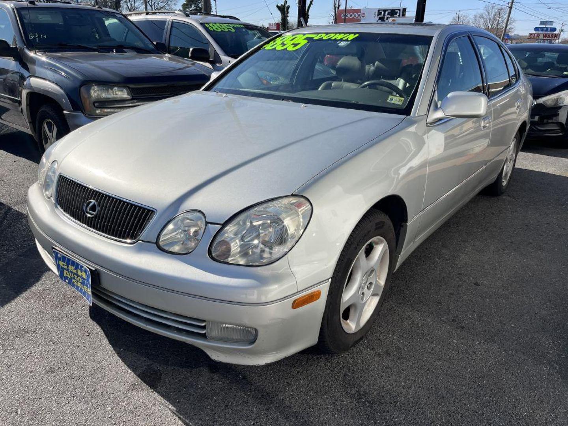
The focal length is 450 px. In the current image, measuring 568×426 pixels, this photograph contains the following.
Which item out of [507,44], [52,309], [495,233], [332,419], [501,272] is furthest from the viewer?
[507,44]

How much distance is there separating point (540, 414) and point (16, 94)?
5.15m

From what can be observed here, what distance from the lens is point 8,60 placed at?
4785mm

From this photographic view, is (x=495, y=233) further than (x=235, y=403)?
Yes

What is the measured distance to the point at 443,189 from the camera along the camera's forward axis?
9.10ft

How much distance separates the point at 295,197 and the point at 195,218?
16.0 inches

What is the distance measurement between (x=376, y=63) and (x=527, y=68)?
242 inches

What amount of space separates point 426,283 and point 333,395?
4.00 ft

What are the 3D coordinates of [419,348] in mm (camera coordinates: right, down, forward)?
(689, 689, 2297)

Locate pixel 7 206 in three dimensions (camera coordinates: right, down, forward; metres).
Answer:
(-2.34, -0.05, 3.83)

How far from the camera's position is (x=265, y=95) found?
2996 mm

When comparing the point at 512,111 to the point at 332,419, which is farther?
the point at 512,111

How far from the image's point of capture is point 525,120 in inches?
177

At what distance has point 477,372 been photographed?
7.02ft

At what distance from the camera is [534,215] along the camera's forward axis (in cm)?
415

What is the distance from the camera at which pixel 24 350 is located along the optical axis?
7.23ft

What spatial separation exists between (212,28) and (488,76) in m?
4.89

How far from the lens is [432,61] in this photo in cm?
273

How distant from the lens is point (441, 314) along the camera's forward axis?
2.59 meters

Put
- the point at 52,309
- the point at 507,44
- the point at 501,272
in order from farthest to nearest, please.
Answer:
1. the point at 507,44
2. the point at 501,272
3. the point at 52,309

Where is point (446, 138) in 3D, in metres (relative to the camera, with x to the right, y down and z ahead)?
(0.96, -0.44, 2.67)

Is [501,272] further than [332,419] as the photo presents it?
Yes

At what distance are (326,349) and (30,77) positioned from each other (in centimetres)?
409
